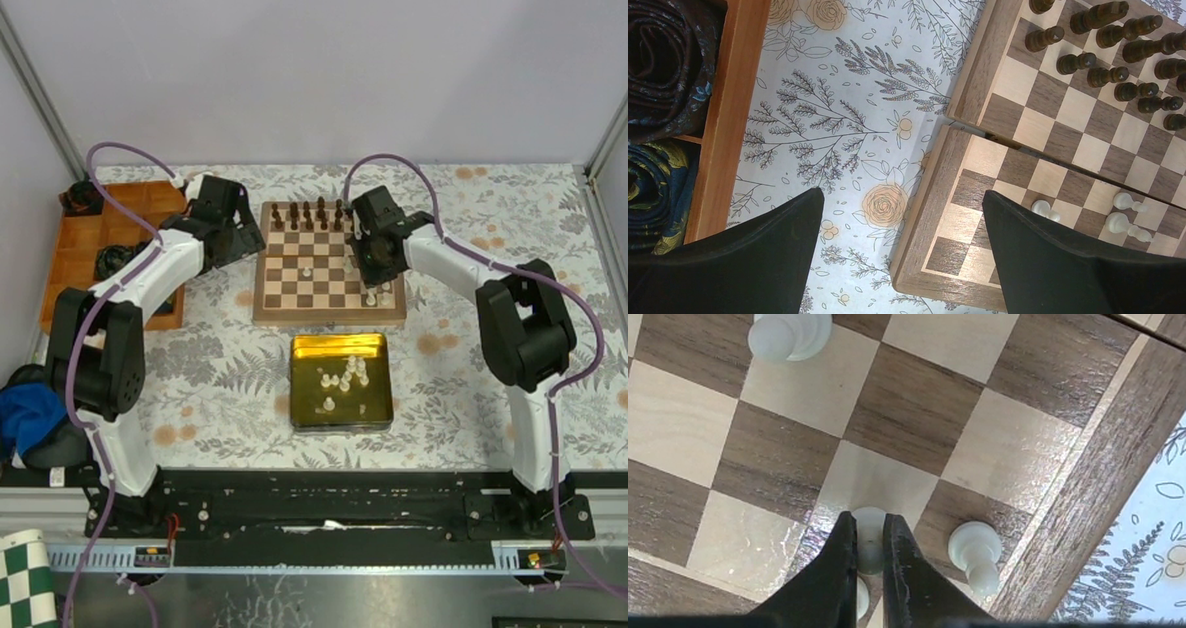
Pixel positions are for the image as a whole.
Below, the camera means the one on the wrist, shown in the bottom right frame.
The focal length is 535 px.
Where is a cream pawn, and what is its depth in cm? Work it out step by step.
Position in the image: (976, 549)
Opposite edges: (961, 526), (998, 583)
Size in the image = √((998 − 961)² + (583 − 526)²) = 68 px
True size ≈ 2.0 cm
Depth = focal length × true size / size in the image = 535 × 2.0 / 68 = 15.7 cm
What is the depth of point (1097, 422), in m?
0.149
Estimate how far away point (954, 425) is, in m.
0.150
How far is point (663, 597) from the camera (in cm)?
17.4
